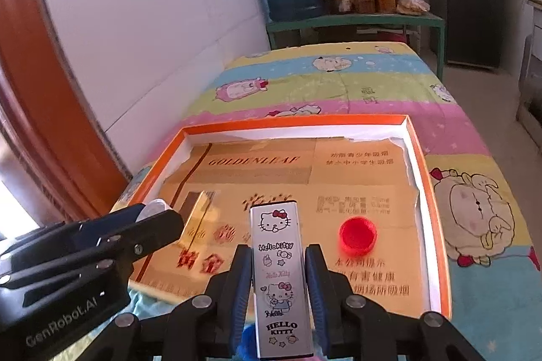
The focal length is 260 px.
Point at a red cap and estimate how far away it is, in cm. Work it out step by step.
Location: (358, 236)
Edges: (356, 259), (359, 215)
Size in pixels = sqrt((359 - 356)^2 + (259 - 215)^2) = 44 px
Actual size ≈ 3.5 cm
Distance = focal length * actual size / size in pixels = 260 * 3.5 / 44 = 20.7 cm
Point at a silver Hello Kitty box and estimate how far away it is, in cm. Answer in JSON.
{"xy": [280, 283], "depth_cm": 11.2}
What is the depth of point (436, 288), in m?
0.149
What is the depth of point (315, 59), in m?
0.549
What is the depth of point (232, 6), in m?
0.692
